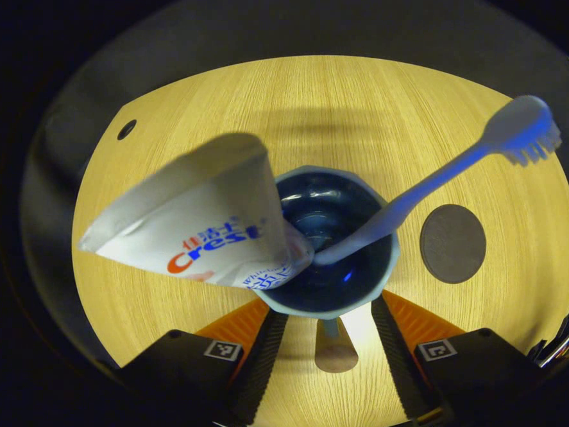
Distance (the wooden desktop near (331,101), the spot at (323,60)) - 17 cm.
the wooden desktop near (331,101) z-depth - 29 cm.
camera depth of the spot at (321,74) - 31 cm.
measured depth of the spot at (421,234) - 21 cm.
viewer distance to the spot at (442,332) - 6 cm.
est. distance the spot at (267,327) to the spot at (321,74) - 44 cm.
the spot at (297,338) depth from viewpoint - 21 cm.
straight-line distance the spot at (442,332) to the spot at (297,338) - 20 cm.
